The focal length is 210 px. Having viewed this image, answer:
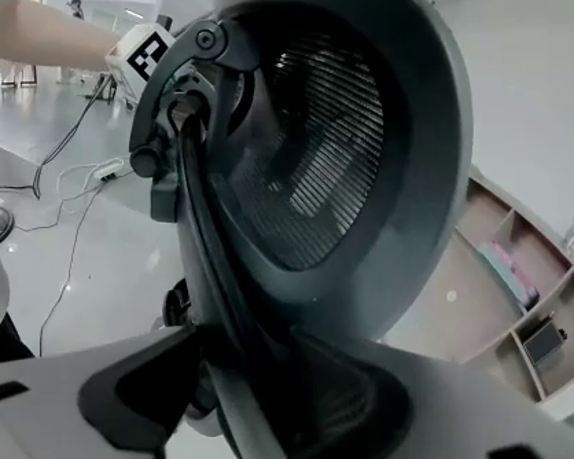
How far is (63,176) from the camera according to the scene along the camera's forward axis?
87.9 cm

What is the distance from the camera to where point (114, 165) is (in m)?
1.09

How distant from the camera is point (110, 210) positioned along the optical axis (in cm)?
96.1

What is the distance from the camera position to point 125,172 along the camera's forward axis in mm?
1165

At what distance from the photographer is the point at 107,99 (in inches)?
78.47

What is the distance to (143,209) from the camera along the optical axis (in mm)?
1061
